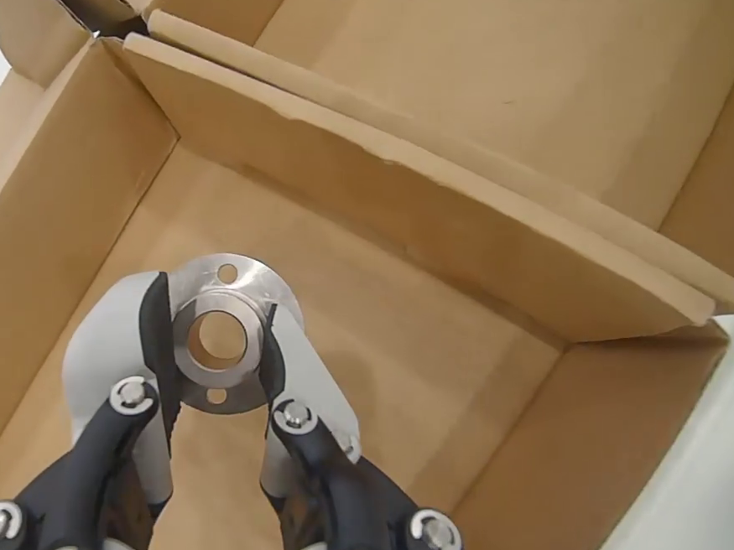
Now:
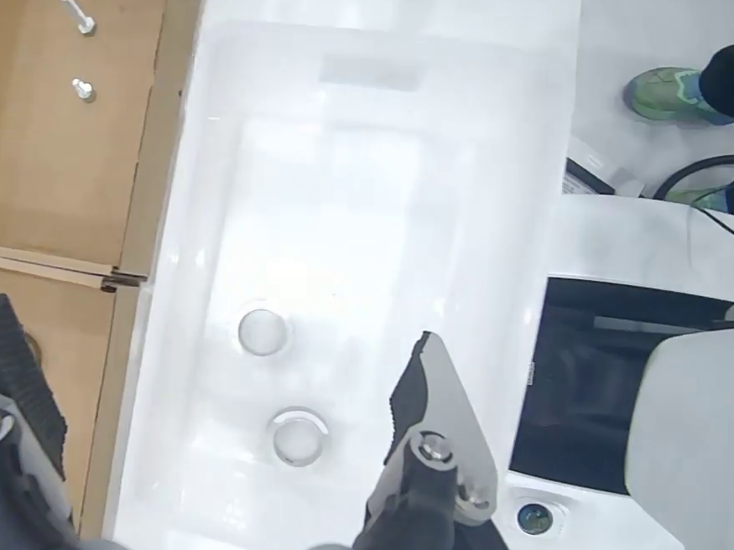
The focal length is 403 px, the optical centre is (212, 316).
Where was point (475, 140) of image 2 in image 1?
out of view
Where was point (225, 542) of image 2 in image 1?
out of view
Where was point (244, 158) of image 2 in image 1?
out of view
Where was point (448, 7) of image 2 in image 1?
out of view
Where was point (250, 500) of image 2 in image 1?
out of view
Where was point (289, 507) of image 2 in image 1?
out of view
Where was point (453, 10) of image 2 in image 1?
out of view
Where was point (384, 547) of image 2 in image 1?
on the gripper
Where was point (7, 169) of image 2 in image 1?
[368, 34]
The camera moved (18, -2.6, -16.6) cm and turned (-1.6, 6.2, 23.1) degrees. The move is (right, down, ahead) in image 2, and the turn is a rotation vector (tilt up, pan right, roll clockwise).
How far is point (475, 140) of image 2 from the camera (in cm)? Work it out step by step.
In image 1: out of view, so can't triangulate
Estimated depth ≈ 28.5 cm
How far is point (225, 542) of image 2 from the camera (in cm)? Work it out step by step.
In image 1: out of view, so can't triangulate
Estimated depth ≈ 32.9 cm
